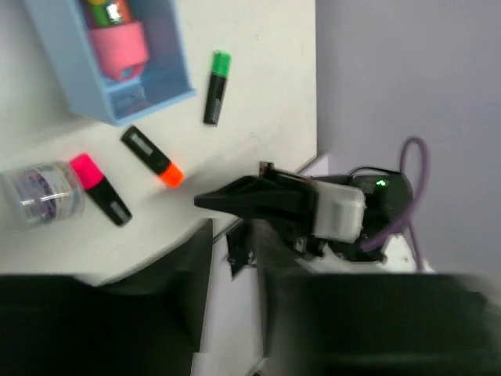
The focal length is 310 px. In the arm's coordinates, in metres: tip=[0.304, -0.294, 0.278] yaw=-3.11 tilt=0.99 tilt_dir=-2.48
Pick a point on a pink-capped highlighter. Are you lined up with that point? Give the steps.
Pink-capped highlighter: at (92, 179)
Going straight down, the gripper lands at: (36, 148)
Error right in the picture ≈ 0.043 m
Error up in the picture ≈ -0.041 m
Picture right, in the arm's axes = (cos(yaw), sin(yaw)) = (cos(-3.11), sin(-3.11)) = (-1.000, -0.032)
Picture up, in the arm's axes = (-sin(yaw), cos(yaw)) = (0.032, -1.000)
Move = error right × picture right + error up × picture up = 0.043 × (-1.000, -0.032) + (-0.041) × (0.032, -1.000) = (-0.044, 0.040) m
Target = tip + move = (0.304, -0.294) + (-0.044, 0.040) = (0.260, -0.254) m
Length of the move = √((-0.044)² + 0.040²) = 0.059 m
Lined up (within 0.02 m)? 0.059 ≥ 0.02, so no
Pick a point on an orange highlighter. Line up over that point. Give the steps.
Orange highlighter: at (136, 141)
Going straight down, the gripper lands at: (36, 148)
Error right in the picture ≈ 0.104 m
Error up in the picture ≈ -0.008 m (as if seen from straight overhead; perspective puts the point's pixel above the landing spot)
Picture right, in the arm's axes = (cos(yaw), sin(yaw)) = (cos(-3.11), sin(-3.11)) = (-1.000, -0.032)
Picture up, in the arm's axes = (-sin(yaw), cos(yaw)) = (0.032, -1.000)
Move = error right × picture right + error up × picture up = 0.104 × (-1.000, -0.032) + (-0.008) × (0.032, -1.000) = (-0.104, 0.005) m
Target = tip + move = (0.304, -0.294) + (-0.104, 0.005) = (0.200, -0.289) m
Length of the move = √((-0.104)² + 0.005²) = 0.104 m
Lined up before the move (within 0.02 m)? 0.104 ≥ 0.02, so no
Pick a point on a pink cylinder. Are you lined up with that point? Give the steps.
Pink cylinder: at (120, 48)
Going straight down, the gripper lands at: (36, 148)
Error right in the picture ≈ 0.034 m
Error up in the picture ≈ 0.087 m
Picture right, in the arm's axes = (cos(yaw), sin(yaw)) = (cos(-3.11), sin(-3.11)) = (-1.000, -0.032)
Picture up, in the arm's axes = (-sin(yaw), cos(yaw)) = (0.032, -1.000)
Move = error right × picture right + error up × picture up = 0.034 × (-1.000, -0.032) + 0.087 × (0.032, -1.000) = (-0.031, -0.088) m
Target = tip + move = (0.304, -0.294) + (-0.031, -0.088) = (0.273, -0.382) m
Length of the move = √((-0.031)² + (-0.088)²) = 0.093 m
Lined up (within 0.02 m)? 0.093 ≥ 0.02, so no
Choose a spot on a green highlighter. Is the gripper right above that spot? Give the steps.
Green highlighter: at (221, 60)
Going straight down, the gripper lands at: (36, 148)
Error right in the picture ≈ 0.250 m
Error up in the picture ≈ 0.087 m
Picture right, in the arm's axes = (cos(yaw), sin(yaw)) = (cos(-3.11), sin(-3.11)) = (-1.000, -0.032)
Picture up, in the arm's axes = (-sin(yaw), cos(yaw)) = (0.032, -1.000)
Move = error right × picture right + error up × picture up = 0.250 × (-1.000, -0.032) + 0.087 × (0.032, -1.000) = (-0.247, -0.095) m
Target = tip + move = (0.304, -0.294) + (-0.247, -0.095) = (0.057, -0.389) m
Length of the move = √((-0.247)² + (-0.095)²) = 0.265 m
Lined up (within 0.02 m)? 0.265 ≥ 0.02, so no
